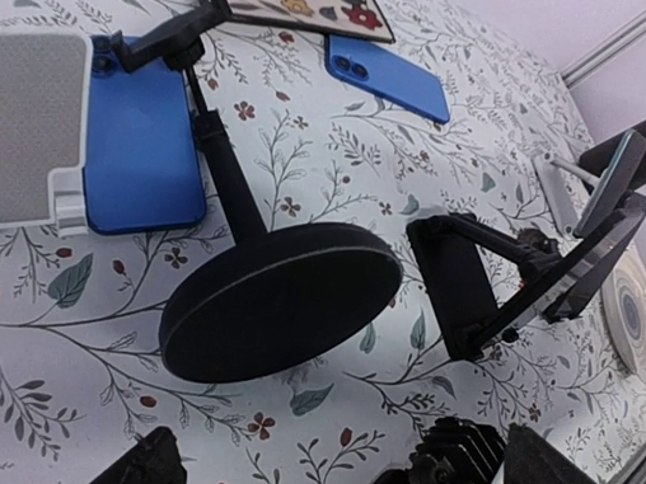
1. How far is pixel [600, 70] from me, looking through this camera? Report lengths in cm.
73.7 centimetres
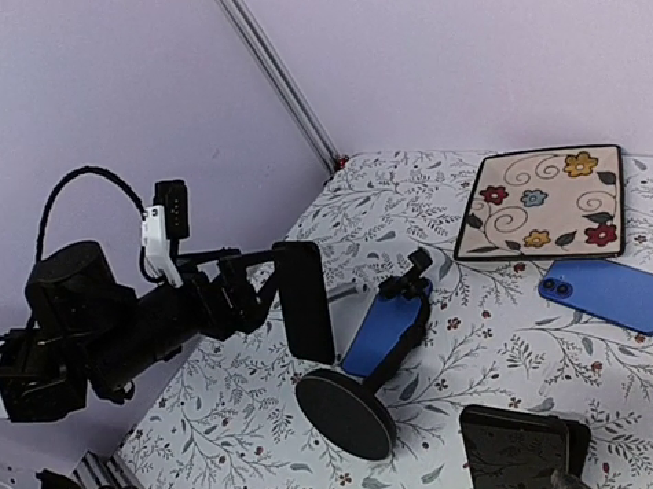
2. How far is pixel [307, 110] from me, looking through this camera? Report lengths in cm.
90.2 centimetres
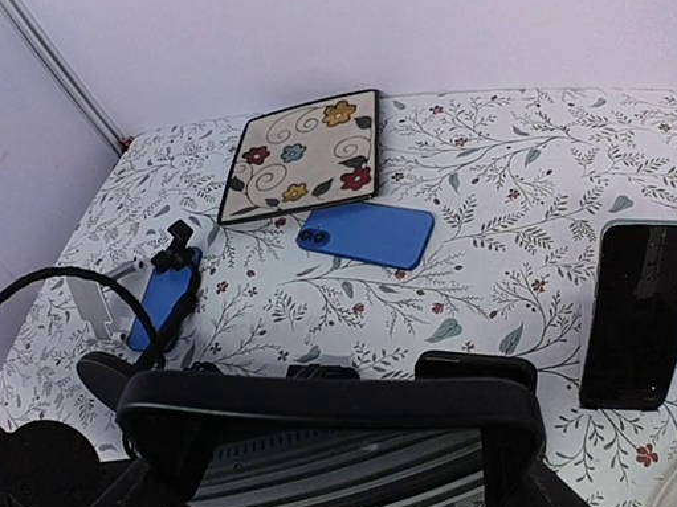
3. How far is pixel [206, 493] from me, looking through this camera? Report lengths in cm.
8.1 centimetres
